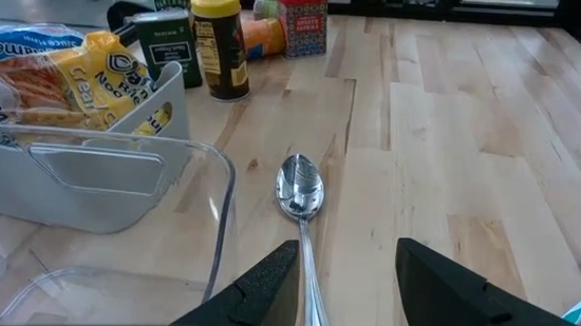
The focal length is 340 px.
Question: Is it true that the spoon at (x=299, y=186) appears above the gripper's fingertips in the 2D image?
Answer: yes

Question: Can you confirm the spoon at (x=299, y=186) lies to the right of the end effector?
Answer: no

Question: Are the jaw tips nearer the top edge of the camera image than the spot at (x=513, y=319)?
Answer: yes

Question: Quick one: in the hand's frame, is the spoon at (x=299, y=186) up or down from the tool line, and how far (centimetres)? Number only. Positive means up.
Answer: -3.2

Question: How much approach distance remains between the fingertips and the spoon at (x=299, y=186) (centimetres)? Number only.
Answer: 16.0

